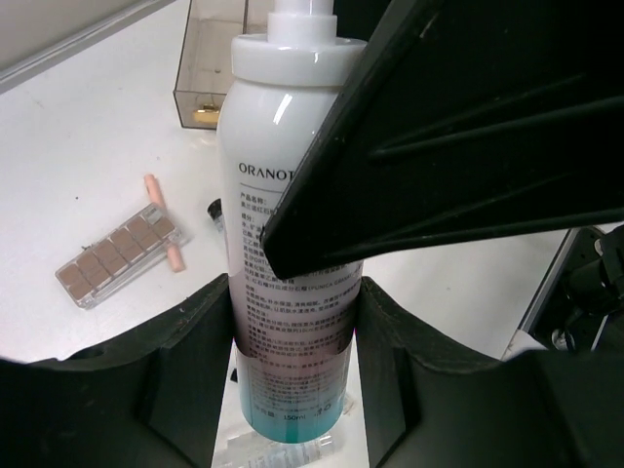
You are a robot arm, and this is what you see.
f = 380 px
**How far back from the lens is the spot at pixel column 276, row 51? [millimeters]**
about 76 millimetres

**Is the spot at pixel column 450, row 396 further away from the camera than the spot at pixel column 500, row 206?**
no

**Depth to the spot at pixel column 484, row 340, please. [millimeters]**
about 442 millimetres

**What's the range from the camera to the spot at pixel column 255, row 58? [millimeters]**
about 78 millimetres

